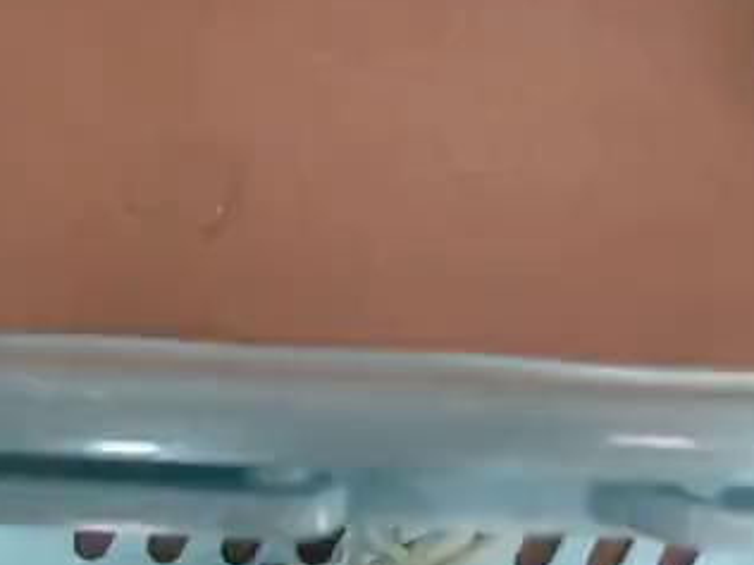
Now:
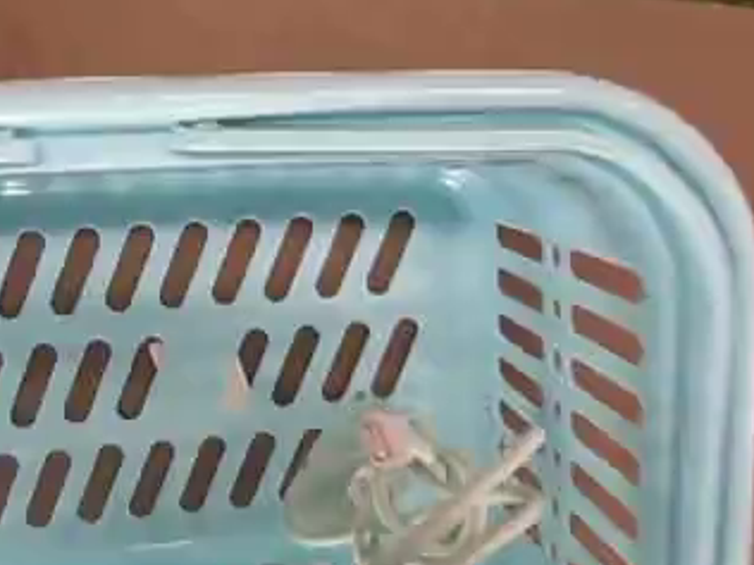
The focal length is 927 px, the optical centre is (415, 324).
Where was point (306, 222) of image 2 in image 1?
hidden
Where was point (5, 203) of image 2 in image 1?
hidden
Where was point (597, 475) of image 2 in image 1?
out of view
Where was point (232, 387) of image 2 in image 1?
out of view
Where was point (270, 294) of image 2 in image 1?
out of view
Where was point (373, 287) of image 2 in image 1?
out of view
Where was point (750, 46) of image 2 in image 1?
out of view
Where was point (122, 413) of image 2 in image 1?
out of view
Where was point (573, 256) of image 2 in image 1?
out of view
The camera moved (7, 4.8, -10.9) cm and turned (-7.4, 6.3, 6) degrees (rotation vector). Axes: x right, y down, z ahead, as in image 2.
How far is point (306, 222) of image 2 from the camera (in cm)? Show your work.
In image 1: hidden, so can't triangulate
Depth by eye ≈ 39.5 cm
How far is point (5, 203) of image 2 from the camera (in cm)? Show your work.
In image 1: hidden, so can't triangulate
Depth by eye ≈ 37.2 cm
